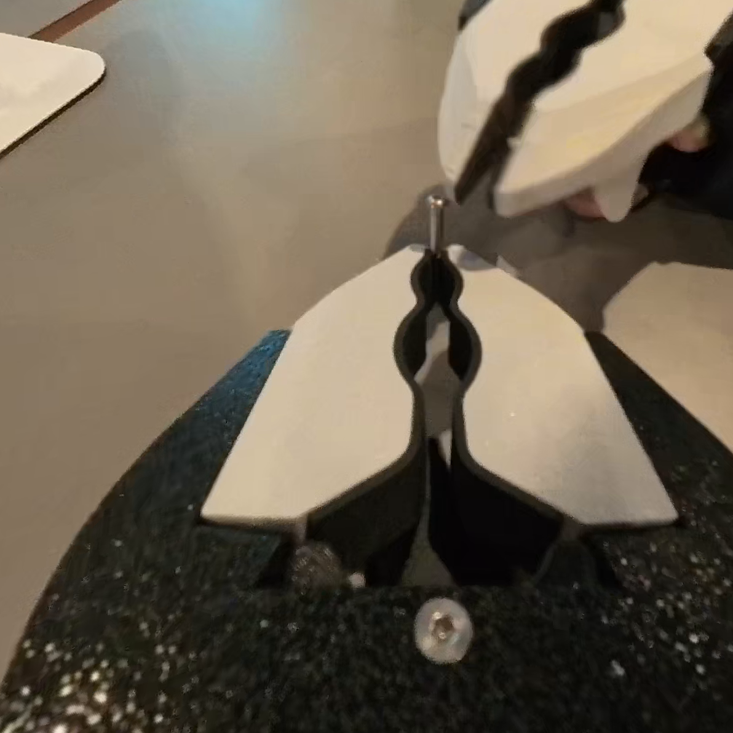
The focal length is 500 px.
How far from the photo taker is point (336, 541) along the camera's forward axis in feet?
0.24

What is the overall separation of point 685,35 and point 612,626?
119 mm

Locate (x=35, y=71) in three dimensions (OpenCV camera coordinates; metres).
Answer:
(-0.195, -0.181, 0.303)

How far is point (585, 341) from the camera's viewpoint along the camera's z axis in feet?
0.29

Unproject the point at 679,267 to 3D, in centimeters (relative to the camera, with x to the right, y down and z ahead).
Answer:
(13.4, -4.2, 18.9)

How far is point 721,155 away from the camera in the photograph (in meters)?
0.17

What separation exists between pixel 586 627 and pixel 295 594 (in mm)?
30

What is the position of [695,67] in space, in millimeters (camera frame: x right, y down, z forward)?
(71, -64, 89)

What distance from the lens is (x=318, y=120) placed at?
0.858ft

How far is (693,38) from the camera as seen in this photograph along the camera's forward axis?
9.2 cm

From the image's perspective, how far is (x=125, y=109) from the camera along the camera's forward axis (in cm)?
28.3

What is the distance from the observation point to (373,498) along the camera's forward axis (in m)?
0.07

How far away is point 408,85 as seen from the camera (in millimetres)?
271

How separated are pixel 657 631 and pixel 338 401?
0.05 m

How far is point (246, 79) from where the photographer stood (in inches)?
11.33

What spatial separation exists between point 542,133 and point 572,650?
8.8 centimetres

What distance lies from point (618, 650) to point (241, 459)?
2.05 inches
